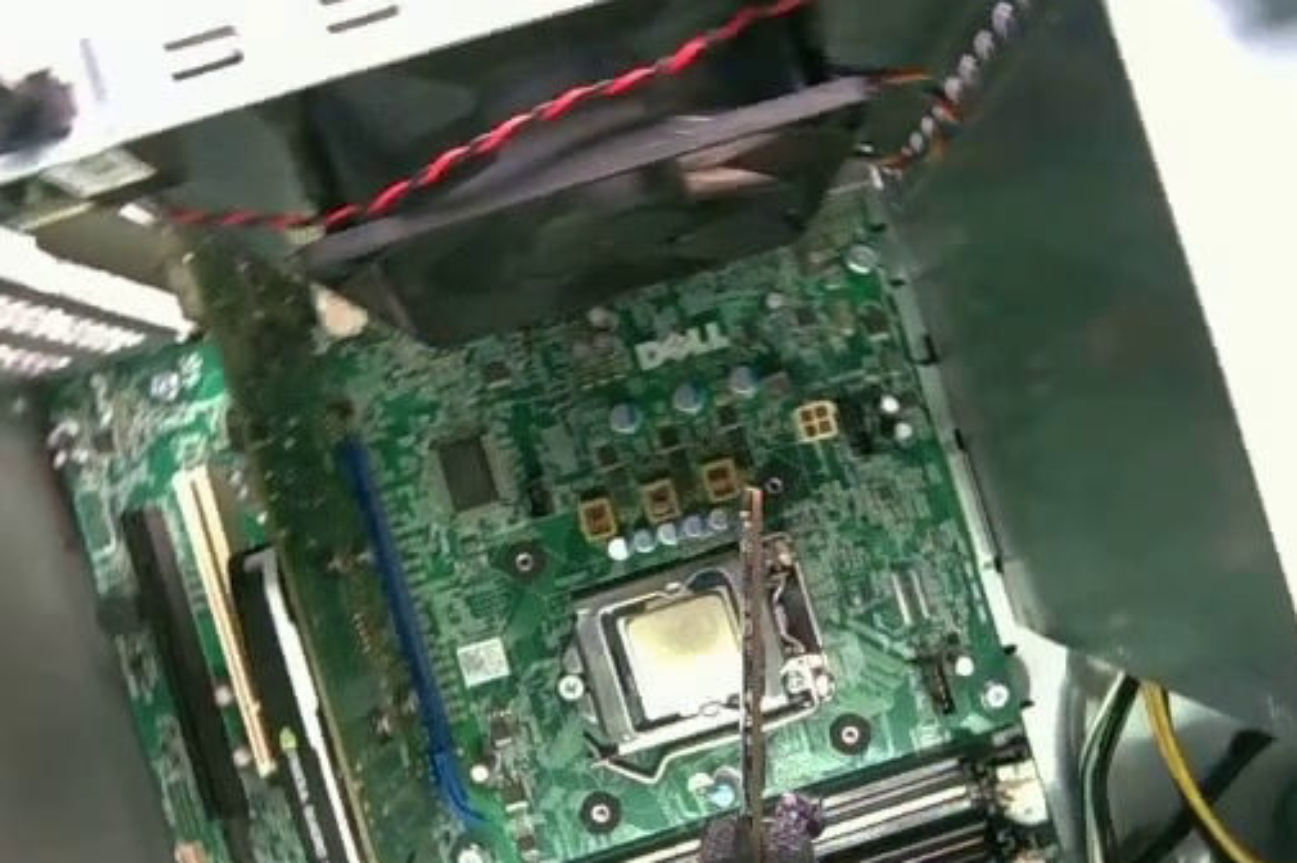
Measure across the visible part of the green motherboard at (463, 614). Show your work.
Real size ≈ 24.6 cm
Opposite edges: (123, 661), (970, 546)
Size in the image = √((970 − 123)² + (661 − 546)²) = 855 px
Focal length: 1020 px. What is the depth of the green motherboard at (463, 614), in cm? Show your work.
Depth = focal length × real size / size in the image = 1020 × 24.6 / 855 = 29.3 cm
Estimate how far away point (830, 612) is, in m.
0.294
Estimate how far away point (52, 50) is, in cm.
13.6
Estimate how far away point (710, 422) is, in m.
0.295
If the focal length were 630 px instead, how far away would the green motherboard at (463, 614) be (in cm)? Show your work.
Depth = focal length × real size / size in the image = 630 × 24.6 / 855 = 18.1 cm
